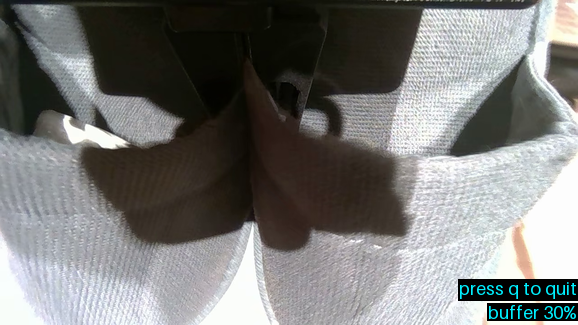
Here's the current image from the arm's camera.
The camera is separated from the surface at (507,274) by 0.451 m.
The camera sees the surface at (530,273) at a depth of 0.457 m.
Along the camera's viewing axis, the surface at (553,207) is 0.501 m out.
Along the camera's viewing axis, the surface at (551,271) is 0.463 m out.
